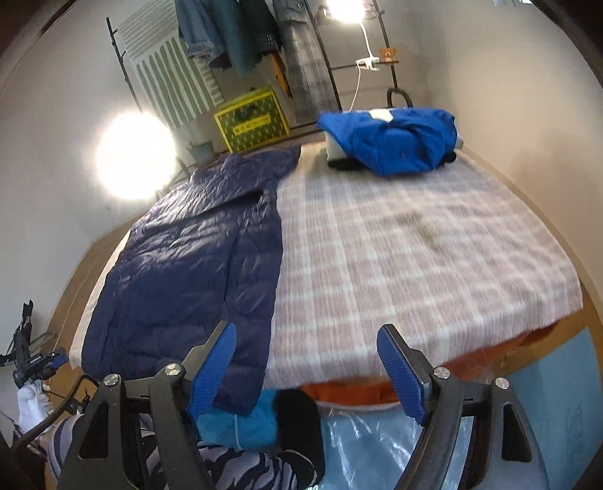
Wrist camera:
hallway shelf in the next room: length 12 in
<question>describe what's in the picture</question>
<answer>An open gripper with blue pads faces a bed with a plaid cover, a dark navy quilted item spread on its left and a bundled blue garment at the back, with a clothes rack and bright lamps behind.</answer>
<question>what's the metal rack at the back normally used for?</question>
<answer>It's normally used for hanging up clothes.</answer>
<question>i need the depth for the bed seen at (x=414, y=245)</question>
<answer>0.281 metres</answer>
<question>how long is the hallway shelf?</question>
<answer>12 in</answer>
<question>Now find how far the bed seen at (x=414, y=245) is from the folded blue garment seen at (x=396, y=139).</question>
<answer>0.249 metres</answer>
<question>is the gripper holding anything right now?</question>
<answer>No, the jaws are open and nothing is between them.</answer>
